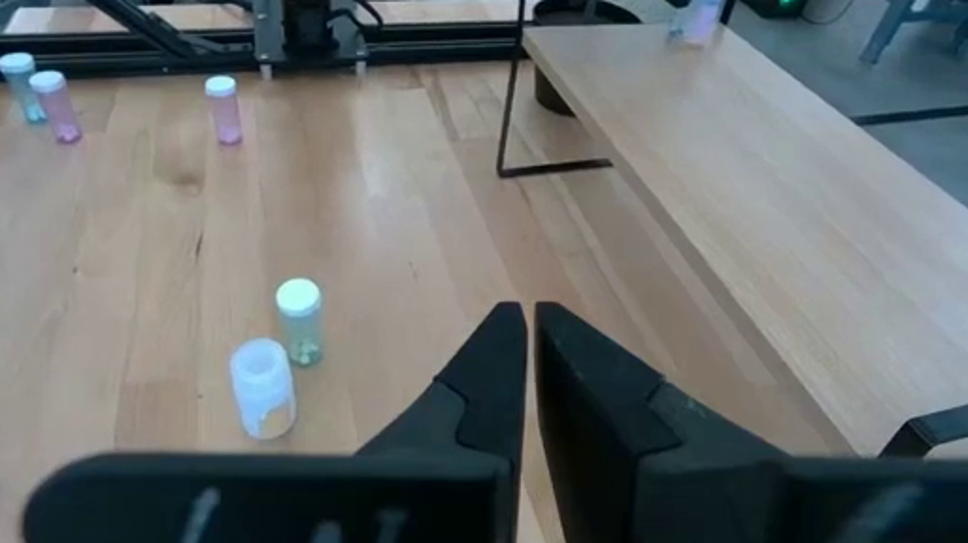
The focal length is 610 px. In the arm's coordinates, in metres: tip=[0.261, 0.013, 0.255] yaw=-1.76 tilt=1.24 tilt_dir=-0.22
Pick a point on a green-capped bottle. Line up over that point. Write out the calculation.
Green-capped bottle: at (299, 319)
Where the gripper would land: below the picture
Error right in the picture ≈ -0.099 m
Error up in the picture ≈ 0.190 m
Picture right, in the arm's axes = (cos(yaw), sin(yaw)) = (cos(-1.76), sin(-1.76)) = (-0.188, -0.982)
Picture up, in the arm's axes = (-sin(yaw), cos(yaw)) = (0.982, -0.188)
Move = error right × picture right + error up × picture up = -0.099 × (-0.188, -0.982) + 0.190 × (0.982, -0.188) = (0.205, 0.061) m
Goal = tip + move = (0.261, 0.013) + (0.205, 0.061) = (0.466, 0.074) m
Length of the move = √(0.205² + 0.061²) = 0.214 m
Already lined up (within 0.02 m)? 0.214 ≥ 0.02, so no
